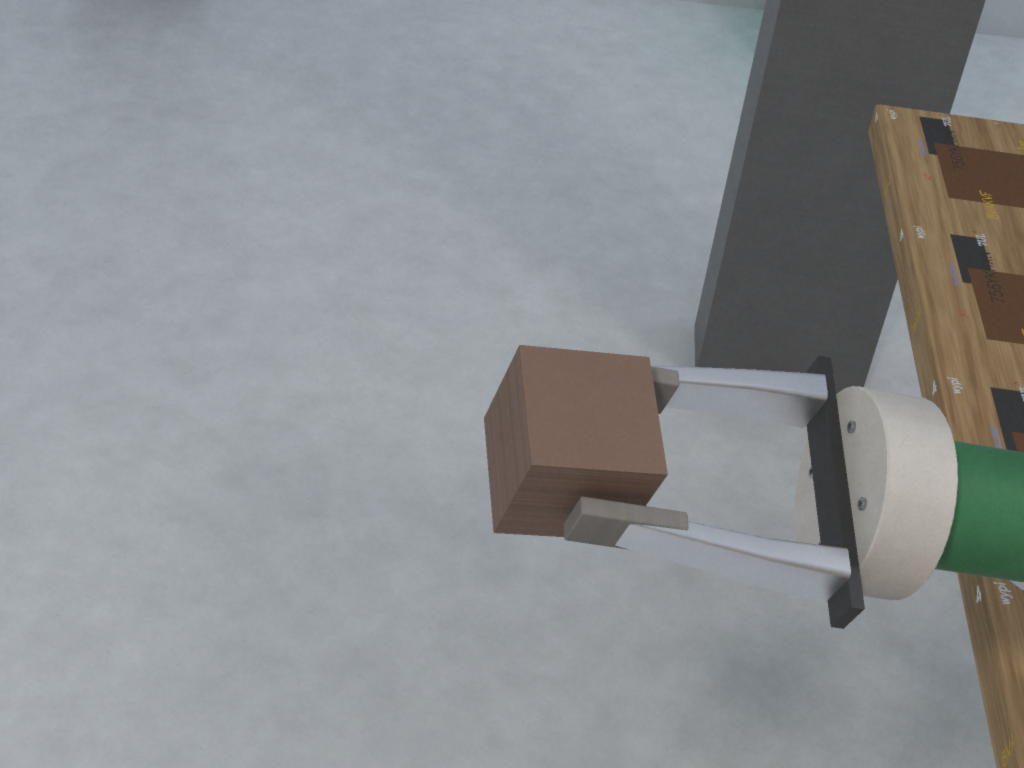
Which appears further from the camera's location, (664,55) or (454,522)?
(664,55)

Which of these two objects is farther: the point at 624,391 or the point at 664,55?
the point at 664,55

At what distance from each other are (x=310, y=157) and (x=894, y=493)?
2207mm

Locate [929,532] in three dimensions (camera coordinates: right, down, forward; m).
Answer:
(0.152, 0.054, 0.553)

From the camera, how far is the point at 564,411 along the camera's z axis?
0.54m

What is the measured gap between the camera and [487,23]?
3159 mm

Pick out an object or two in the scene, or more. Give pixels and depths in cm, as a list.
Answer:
- cube [570, 437]: 53.4 cm

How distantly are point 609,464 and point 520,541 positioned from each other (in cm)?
143.2

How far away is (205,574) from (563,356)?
1376 mm

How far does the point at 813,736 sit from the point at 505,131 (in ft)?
4.64

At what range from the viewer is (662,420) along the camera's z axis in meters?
2.18

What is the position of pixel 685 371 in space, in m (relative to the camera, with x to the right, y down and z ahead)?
(0.067, -0.005, 0.585)

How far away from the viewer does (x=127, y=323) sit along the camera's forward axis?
2.23m

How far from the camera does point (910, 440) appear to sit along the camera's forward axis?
0.56 metres

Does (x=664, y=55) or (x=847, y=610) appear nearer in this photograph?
(x=847, y=610)

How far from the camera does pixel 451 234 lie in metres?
2.51

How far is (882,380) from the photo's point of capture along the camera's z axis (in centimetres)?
231.2

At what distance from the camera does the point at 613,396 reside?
54.9 cm
